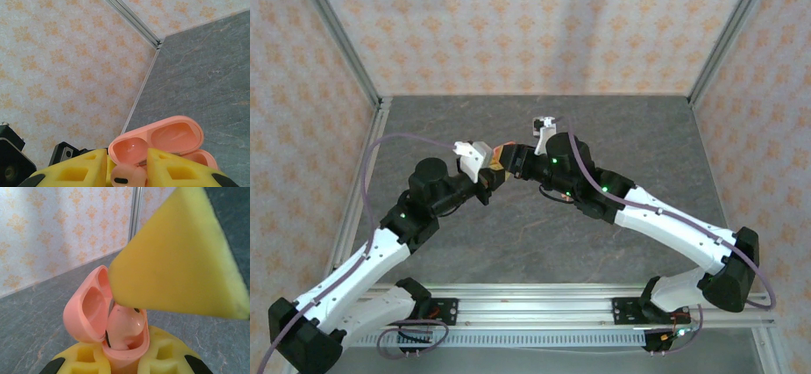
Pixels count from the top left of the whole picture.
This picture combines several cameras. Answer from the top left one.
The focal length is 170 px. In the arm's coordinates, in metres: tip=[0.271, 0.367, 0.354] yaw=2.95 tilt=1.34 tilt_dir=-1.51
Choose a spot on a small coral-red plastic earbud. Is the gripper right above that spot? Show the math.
Small coral-red plastic earbud: pixel (128, 178)
Spot straight below the gripper: (141, 162)
Offset right in the image ≈ -0.007 m
Offset up in the image ≈ -0.008 m
Image right, in the arm's axes = (cos(yaw), sin(yaw)) = (cos(2.95), sin(2.95)) = (-0.982, 0.190)
Image up, in the arm's axes = (-sin(yaw), cos(yaw)) = (-0.190, -0.982)
Move = offset right · image right + offset up · image up = -0.007 · (-0.982, 0.190) + (-0.008) · (-0.190, -0.982) = (0.008, 0.007) m
Target = tip + move = (0.271, 0.367) + (0.008, 0.007) = (0.279, 0.374) m
Distance to move = √(0.008² + 0.007²) = 0.011 m
Lined up (within 0.02 m)? 0.011 < 0.02, so yes
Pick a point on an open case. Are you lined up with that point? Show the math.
Open case: pixel (176, 135)
Spot straight below the gripper: (141, 162)
Offset right in the image ≈ 0.023 m
Offset up in the image ≈ 0.011 m
Image right, in the arm's axes = (cos(yaw), sin(yaw)) = (cos(2.95), sin(2.95)) = (-0.982, 0.190)
Image up, in the arm's axes = (-sin(yaw), cos(yaw)) = (-0.190, -0.982)
Move = offset right · image right + offset up · image up = 0.023 · (-0.982, 0.190) + 0.011 · (-0.190, -0.982) = (-0.025, -0.006) m
Target = tip + move = (0.271, 0.367) + (-0.025, -0.006) = (0.246, 0.361) m
Distance to move = √((-0.025)² + (-0.006)²) = 0.026 m
Lined up (within 0.02 m)? 0.026 ≥ 0.02, so no
